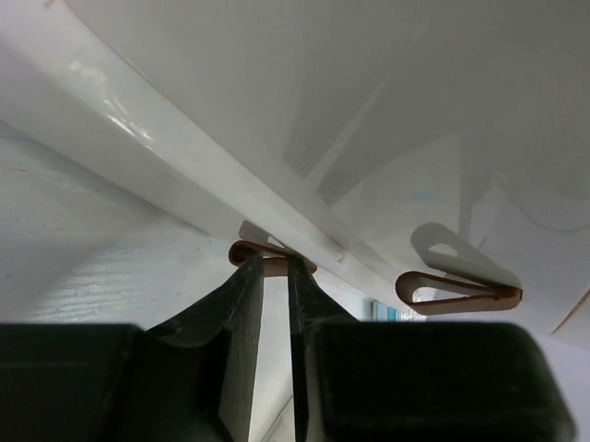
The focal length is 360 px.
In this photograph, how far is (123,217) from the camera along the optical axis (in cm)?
15.1

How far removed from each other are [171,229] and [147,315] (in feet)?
0.138

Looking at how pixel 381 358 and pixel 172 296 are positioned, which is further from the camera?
pixel 172 296

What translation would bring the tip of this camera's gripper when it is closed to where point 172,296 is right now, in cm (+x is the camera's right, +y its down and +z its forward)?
(-5.2, 1.9, 3.1)

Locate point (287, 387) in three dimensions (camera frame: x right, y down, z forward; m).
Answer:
(-0.001, 0.131, 0.290)

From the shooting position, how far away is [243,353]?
0.097 metres

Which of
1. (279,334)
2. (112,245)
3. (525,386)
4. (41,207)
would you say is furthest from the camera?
(279,334)

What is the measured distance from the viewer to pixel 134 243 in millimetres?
158

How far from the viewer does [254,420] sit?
262 millimetres

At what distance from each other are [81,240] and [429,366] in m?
0.142

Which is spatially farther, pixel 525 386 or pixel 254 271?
pixel 254 271

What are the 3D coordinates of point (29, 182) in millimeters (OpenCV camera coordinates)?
(-88, -14, 122)

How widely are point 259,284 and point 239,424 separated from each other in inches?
2.06

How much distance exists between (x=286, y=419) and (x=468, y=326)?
0.950 ft

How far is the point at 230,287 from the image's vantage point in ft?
0.349

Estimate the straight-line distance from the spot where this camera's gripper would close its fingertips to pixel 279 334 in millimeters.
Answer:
134

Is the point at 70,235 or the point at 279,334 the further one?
the point at 279,334

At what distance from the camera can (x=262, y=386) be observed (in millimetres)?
262

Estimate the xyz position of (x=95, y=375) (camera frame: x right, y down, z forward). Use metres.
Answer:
(-0.017, 0.013, 0.032)

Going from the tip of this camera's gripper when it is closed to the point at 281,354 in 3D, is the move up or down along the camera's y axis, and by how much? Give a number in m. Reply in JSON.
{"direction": "down", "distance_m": 0.082}

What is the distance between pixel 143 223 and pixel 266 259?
5.7 centimetres

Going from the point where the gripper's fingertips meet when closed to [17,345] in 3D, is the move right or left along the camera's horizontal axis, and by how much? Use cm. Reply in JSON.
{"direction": "left", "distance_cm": 2.0}

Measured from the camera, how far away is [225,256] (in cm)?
20.4

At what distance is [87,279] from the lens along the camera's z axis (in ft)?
0.472

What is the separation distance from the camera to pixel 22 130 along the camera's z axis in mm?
116

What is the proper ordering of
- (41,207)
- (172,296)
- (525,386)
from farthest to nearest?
1. (172,296)
2. (41,207)
3. (525,386)
